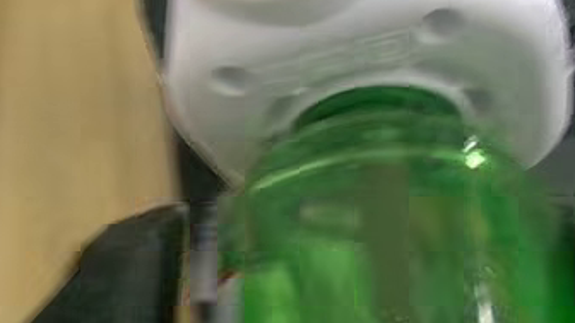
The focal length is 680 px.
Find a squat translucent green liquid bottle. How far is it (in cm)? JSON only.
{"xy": [413, 281], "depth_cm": 6.8}
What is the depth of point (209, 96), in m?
0.086
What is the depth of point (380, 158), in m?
0.075
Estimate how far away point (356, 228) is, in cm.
7.3
